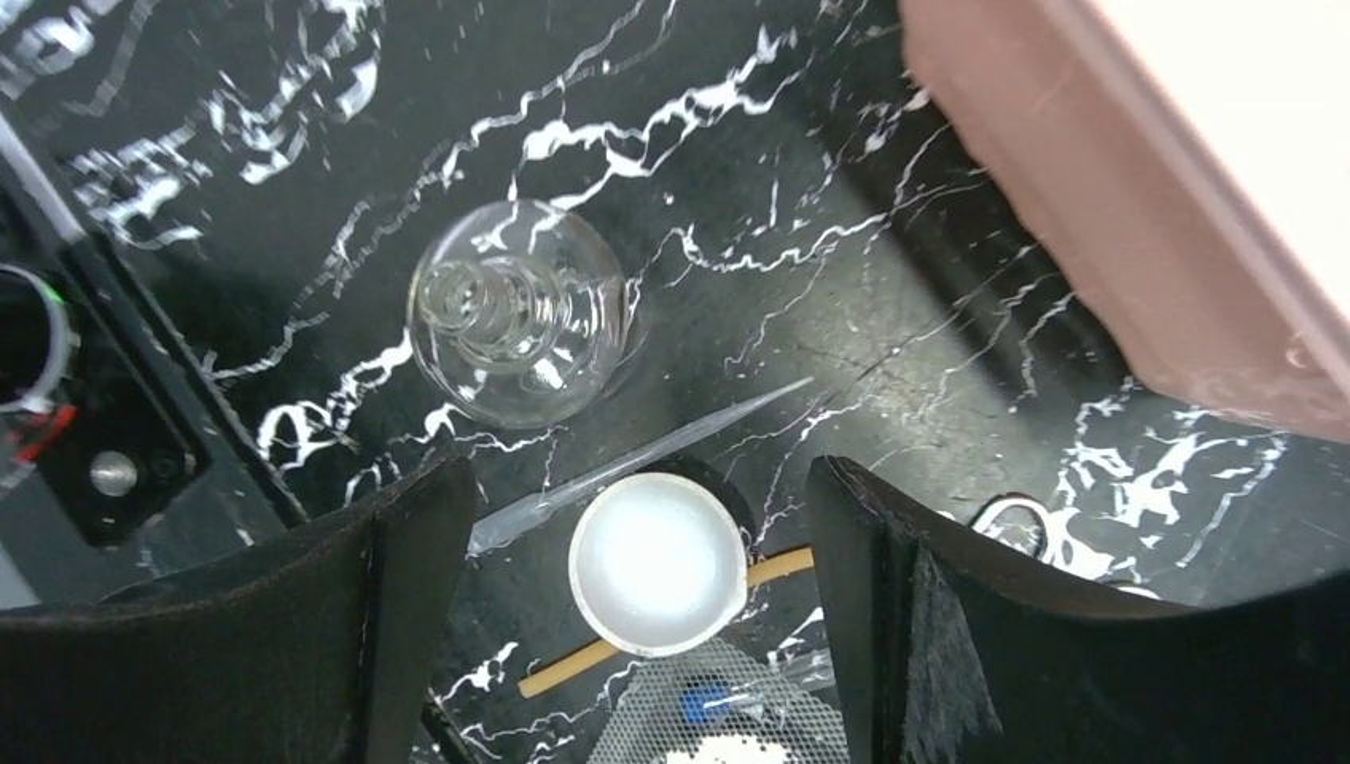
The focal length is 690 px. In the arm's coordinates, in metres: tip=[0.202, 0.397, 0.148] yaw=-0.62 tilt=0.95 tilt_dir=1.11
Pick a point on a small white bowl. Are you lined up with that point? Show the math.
Small white bowl: pixel (658, 553)
Spot straight below the gripper: (713, 450)
Offset right in the picture ≈ -0.018 m
Offset up in the picture ≈ -0.038 m
Picture right, in the arm's axes = (cos(yaw), sin(yaw)) = (cos(-0.62), sin(-0.62)) = (0.814, -0.581)
Picture up, in the arm's axes = (-sin(yaw), cos(yaw)) = (0.581, 0.814)
Move = offset right · picture right + offset up · picture up = -0.018 · (0.814, -0.581) + (-0.038) · (0.581, 0.814) = (-0.037, -0.020) m
Target = tip + move = (0.202, 0.397) + (-0.037, -0.020) = (0.165, 0.377) m
Length of the move = √((-0.037)² + (-0.020)²) = 0.042 m
Lined up (within 0.02 m)? 0.042 ≥ 0.02, so no
